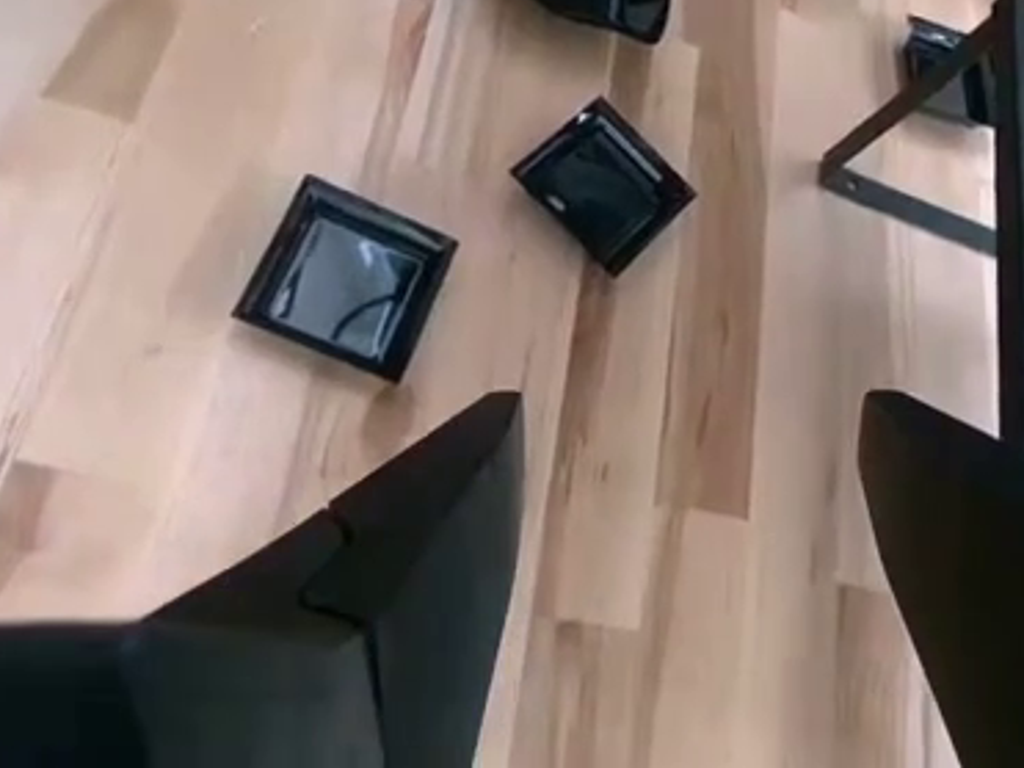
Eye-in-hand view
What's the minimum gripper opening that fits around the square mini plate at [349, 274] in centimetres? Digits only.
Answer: 6.1
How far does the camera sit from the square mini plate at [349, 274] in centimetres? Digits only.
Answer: 33.1
